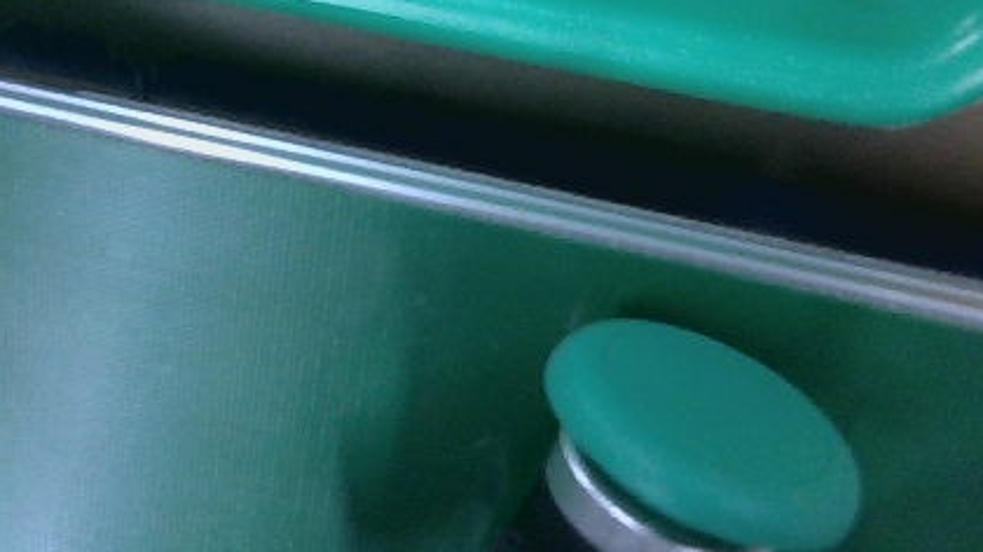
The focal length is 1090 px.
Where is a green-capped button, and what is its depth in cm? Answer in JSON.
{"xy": [693, 426], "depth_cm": 13.2}
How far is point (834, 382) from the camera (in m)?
0.15
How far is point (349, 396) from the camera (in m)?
0.16
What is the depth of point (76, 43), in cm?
22.8
